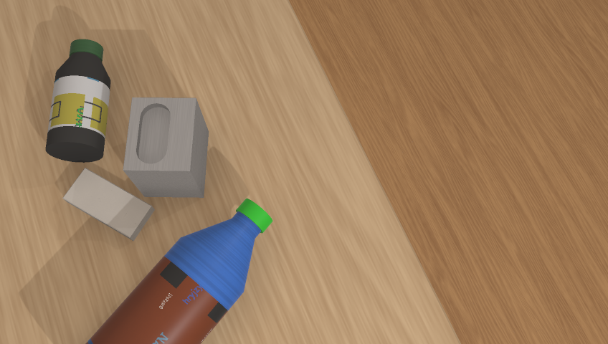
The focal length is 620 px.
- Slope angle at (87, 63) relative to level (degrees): 36
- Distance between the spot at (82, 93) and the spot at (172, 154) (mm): 115
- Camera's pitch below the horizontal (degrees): 70
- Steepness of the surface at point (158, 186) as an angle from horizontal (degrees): 90
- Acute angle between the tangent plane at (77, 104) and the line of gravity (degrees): 73
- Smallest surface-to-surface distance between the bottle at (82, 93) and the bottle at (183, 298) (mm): 115
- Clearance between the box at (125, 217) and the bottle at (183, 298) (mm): 46
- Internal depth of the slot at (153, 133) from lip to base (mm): 7
